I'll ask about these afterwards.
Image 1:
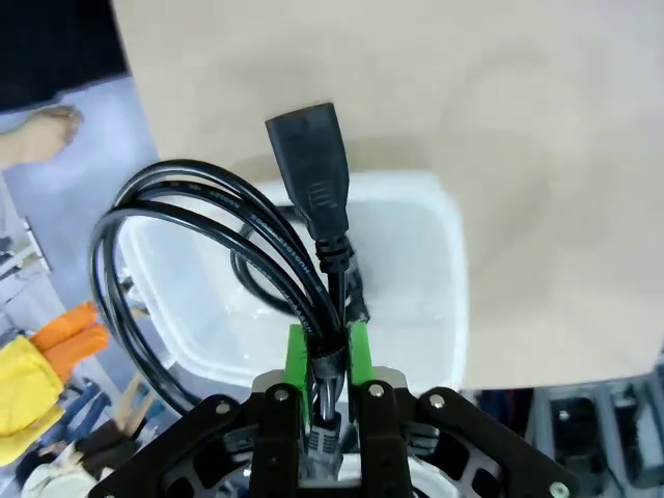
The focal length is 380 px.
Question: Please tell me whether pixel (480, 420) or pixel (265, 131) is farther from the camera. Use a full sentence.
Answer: Of the two, pixel (480, 420) and pixel (265, 131), the farther is pixel (265, 131).

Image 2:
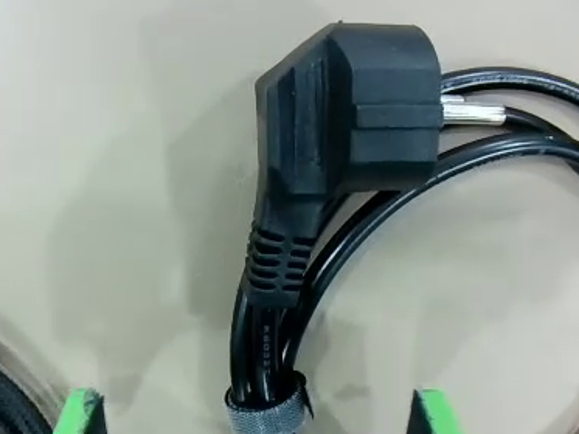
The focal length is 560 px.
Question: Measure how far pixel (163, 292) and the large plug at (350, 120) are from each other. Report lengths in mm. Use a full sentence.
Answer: Pixel (163, 292) and the large plug at (350, 120) sit about 71 mm from each other.

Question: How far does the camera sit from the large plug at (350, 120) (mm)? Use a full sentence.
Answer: The range from the camera to the large plug at (350, 120) is 110 mm.

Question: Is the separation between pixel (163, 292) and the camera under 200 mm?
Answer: Yes.

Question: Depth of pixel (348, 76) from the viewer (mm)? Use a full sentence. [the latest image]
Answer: Relative to the camera, pixel (348, 76) sits at a depth of 107 mm.

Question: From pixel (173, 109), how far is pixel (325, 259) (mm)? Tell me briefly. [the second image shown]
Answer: The distance separating pixel (173, 109) and pixel (325, 259) is roughly 55 mm.

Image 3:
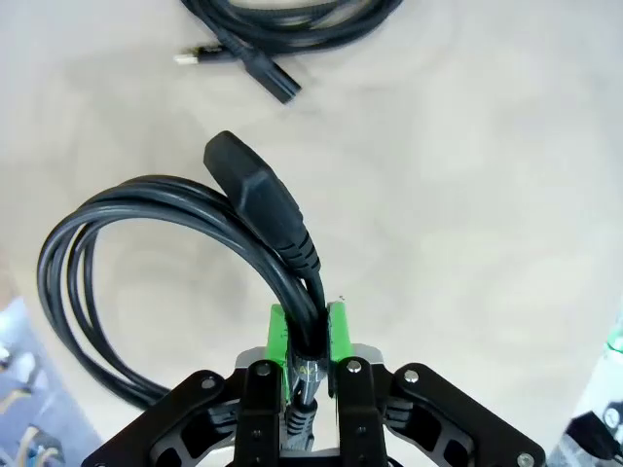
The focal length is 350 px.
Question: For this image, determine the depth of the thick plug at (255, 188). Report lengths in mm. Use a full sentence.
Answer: The distance from the camera to the thick plug at (255, 188) comes out to 103 mm.

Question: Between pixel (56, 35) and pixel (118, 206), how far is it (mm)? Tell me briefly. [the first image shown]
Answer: Straight-line distance, pixel (118, 206) to pixel (56, 35): 494 mm.

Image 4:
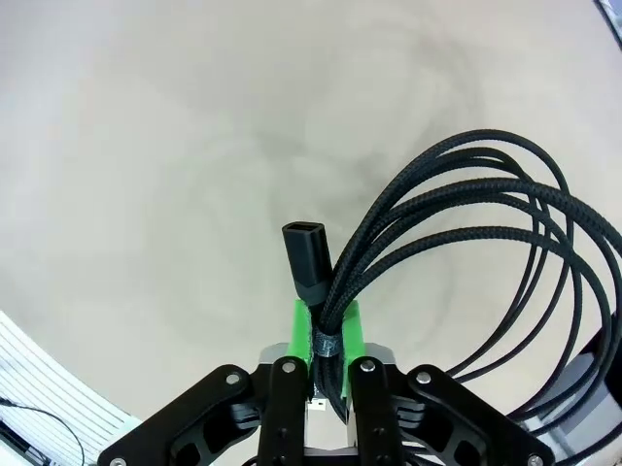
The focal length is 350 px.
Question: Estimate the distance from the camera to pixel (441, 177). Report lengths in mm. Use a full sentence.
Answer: From where the picture was taken, pixel (441, 177) is about 231 mm away.

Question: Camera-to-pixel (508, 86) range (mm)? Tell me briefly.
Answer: The depth at pixel (508, 86) is 212 mm.

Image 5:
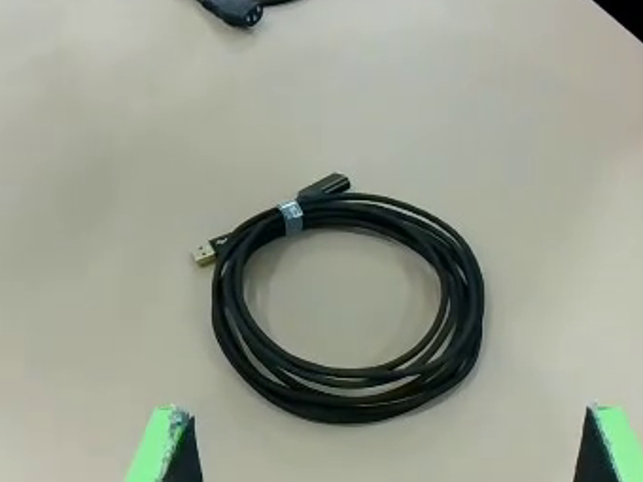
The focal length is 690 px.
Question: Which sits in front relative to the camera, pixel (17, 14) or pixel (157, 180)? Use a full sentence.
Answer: Of pixel (17, 14) and pixel (157, 180), the lower depth value goes to pixel (157, 180).

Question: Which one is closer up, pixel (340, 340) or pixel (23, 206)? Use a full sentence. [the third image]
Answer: Of the two, pixel (340, 340) and pixel (23, 206), the one nearest the camera is pixel (340, 340).

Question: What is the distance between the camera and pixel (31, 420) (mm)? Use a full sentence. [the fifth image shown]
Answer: The estimated depth of pixel (31, 420) from the camera is 345 mm.

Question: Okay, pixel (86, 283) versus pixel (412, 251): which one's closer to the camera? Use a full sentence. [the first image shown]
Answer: Of pixel (86, 283) and pixel (412, 251), the one in front from the camera's view is pixel (412, 251).

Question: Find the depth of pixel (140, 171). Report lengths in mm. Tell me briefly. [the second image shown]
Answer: Pixel (140, 171) sits 142 mm from the camera.

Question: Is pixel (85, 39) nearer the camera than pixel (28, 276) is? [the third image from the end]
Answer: Yes.

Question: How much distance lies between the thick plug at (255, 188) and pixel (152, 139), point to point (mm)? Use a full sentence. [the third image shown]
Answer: distance from the thick plug at (255, 188) to pixel (152, 139) is roughly 138 mm

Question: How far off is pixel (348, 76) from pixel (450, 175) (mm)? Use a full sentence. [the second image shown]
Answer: Pixel (348, 76) lies at a distance from pixel (450, 175) of about 51 mm.

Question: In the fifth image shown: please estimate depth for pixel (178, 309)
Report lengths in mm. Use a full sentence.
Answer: From where the picture was taken, pixel (178, 309) is about 390 mm away.

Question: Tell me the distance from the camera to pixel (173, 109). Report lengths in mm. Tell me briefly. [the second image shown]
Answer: From the lens, pixel (173, 109) is about 141 mm away.

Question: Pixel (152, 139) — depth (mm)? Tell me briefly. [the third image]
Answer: Judging by eye, pixel (152, 139) is 201 mm from the camera.

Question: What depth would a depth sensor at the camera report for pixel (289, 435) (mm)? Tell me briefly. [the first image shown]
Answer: Pixel (289, 435) lies at roughly 88 mm from the camera.

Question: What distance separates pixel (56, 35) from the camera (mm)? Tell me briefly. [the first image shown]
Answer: Pixel (56, 35) lies at roughly 371 mm from the camera.

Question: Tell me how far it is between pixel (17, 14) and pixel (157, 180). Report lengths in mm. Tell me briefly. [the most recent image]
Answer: Pixel (17, 14) and pixel (157, 180) are 287 mm apart.

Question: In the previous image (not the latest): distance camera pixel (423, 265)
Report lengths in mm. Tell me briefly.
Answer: The depth at pixel (423, 265) is 256 mm.

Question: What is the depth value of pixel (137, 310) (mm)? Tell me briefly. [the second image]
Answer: The depth of pixel (137, 310) is 148 mm.

